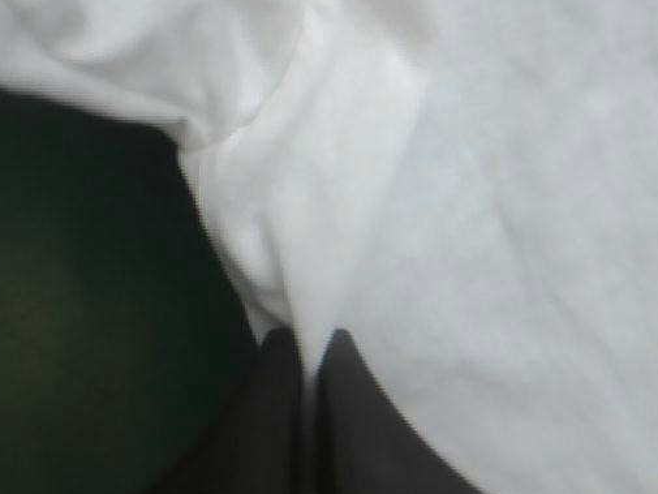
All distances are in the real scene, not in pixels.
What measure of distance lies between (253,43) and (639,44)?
79 millimetres

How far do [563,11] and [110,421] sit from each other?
128 mm

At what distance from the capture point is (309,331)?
114 mm

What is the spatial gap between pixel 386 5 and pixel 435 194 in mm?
40

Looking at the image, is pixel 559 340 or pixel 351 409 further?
pixel 559 340

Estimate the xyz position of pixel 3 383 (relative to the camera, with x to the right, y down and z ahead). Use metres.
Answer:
(-0.069, 0.029, 0.137)

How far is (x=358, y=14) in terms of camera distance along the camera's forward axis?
129mm

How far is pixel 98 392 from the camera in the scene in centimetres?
14.0

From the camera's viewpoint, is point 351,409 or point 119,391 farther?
point 119,391

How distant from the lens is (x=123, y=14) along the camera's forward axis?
117 millimetres

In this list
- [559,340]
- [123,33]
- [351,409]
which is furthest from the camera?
[559,340]

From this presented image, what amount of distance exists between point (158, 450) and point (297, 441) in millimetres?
60

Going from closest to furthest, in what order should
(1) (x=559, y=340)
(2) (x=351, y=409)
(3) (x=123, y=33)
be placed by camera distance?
(2) (x=351, y=409) → (3) (x=123, y=33) → (1) (x=559, y=340)

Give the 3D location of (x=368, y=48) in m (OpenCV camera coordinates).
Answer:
(0.008, -0.041, 0.131)

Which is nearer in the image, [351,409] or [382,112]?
[351,409]

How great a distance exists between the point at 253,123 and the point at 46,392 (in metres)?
0.073

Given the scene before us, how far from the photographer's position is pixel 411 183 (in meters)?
0.136

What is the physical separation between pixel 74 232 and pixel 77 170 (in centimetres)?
1.3

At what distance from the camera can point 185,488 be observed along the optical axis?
0.231 ft

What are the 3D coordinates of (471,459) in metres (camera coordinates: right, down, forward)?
(0.032, 0.048, 0.151)

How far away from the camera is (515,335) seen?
0.146 m

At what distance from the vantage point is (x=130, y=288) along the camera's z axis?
0.134 metres

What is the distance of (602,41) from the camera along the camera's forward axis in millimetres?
132
